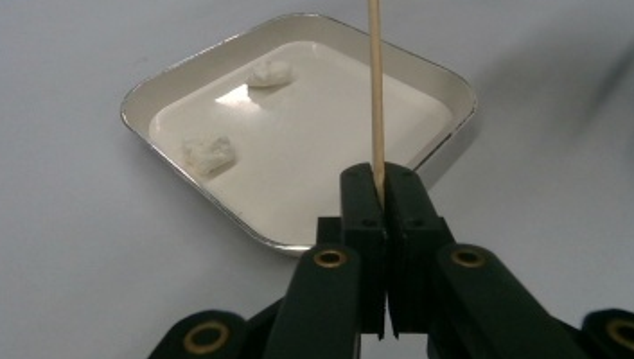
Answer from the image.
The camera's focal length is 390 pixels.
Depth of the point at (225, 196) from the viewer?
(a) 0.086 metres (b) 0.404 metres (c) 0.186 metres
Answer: c
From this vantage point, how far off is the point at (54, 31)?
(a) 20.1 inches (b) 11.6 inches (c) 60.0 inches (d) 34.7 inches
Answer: b
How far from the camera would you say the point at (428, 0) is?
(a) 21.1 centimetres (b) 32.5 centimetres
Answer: b
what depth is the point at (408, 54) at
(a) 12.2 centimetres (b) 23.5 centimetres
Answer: b
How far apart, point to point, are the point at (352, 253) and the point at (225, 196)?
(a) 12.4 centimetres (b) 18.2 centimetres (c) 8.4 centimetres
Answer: a
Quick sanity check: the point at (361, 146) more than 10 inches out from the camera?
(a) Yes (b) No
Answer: b
